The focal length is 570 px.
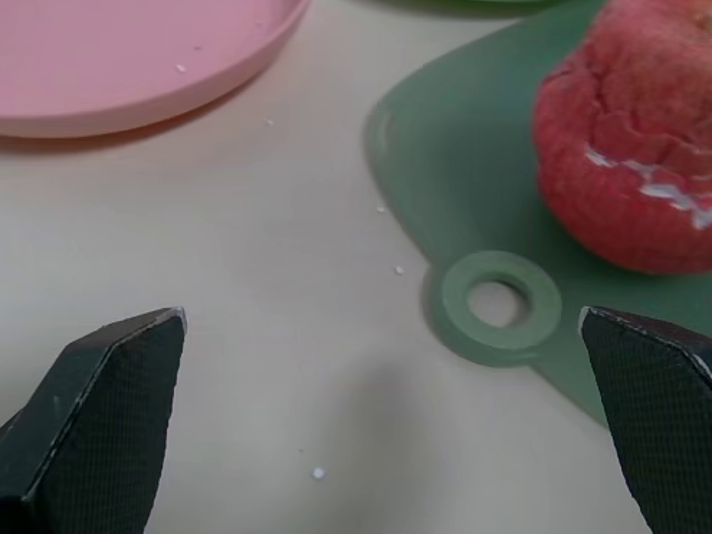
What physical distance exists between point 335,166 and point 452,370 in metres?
0.09

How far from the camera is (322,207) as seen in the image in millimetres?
193

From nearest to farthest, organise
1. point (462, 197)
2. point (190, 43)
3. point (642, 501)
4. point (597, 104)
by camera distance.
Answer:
1. point (642, 501)
2. point (597, 104)
3. point (462, 197)
4. point (190, 43)

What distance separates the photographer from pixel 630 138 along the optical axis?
5.56 inches

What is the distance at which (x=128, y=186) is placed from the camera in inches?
7.73

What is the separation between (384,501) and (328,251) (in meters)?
0.08

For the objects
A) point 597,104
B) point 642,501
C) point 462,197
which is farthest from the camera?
point 462,197

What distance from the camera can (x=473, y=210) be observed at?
7.43 inches

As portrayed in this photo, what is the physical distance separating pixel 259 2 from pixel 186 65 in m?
0.05

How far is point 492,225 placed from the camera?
0.608 ft

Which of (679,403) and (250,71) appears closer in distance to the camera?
(679,403)

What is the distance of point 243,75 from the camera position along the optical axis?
0.732ft

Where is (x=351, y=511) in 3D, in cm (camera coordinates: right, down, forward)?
(-0.1, 5.8, 13.3)

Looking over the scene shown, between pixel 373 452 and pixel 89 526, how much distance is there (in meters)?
0.09

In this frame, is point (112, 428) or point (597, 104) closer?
point (112, 428)

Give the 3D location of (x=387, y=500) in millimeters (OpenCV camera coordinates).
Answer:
(8, 56, 135)

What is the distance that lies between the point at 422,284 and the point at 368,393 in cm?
3.9

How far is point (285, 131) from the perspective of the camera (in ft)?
0.71

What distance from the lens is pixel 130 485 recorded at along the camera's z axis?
7.3 cm

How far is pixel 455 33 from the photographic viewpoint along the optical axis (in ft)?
0.83

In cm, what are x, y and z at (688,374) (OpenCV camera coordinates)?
(4.2, 1.4, 7.3)

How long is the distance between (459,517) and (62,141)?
18.9 centimetres

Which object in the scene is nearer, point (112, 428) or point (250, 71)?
point (112, 428)
